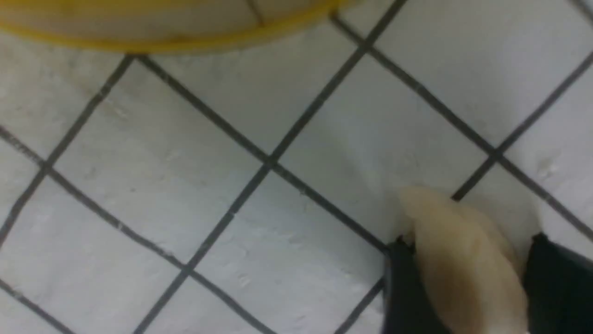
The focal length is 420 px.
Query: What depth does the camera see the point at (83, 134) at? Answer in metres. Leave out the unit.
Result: 0.123
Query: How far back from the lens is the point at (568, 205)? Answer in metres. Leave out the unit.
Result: 0.127
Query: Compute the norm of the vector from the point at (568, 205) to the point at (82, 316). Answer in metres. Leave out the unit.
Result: 0.152
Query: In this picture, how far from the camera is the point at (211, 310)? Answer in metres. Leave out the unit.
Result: 0.131
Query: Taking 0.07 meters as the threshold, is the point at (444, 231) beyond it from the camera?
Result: yep
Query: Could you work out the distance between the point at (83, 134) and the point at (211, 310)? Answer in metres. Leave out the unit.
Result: 0.065
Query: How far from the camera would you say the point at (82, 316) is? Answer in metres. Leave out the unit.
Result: 0.131
